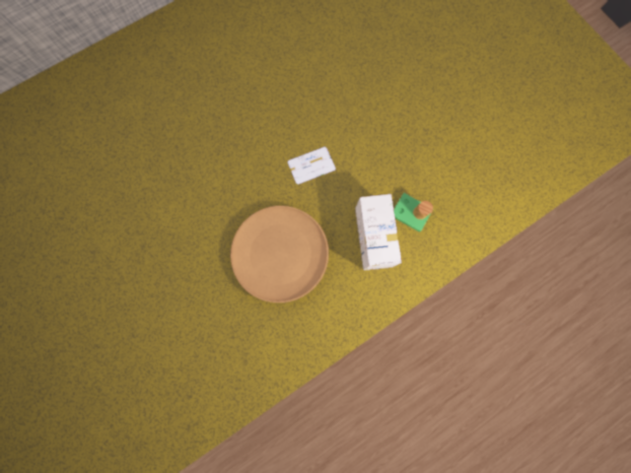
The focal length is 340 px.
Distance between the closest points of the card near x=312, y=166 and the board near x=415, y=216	0.147 meters
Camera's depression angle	79 degrees
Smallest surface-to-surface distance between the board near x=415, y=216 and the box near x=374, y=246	0.011 meters
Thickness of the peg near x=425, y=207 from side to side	0.027 meters
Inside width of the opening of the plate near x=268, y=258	0.184 meters
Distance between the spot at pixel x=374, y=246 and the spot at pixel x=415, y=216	0.131 meters
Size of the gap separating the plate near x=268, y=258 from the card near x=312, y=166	0.059 meters
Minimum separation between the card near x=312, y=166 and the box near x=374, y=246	0.094 meters
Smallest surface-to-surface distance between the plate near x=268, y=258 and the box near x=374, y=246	0.065 meters
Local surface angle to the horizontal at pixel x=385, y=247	0 degrees
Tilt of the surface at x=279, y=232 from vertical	90 degrees
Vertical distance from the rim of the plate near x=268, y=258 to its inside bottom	0.017 meters
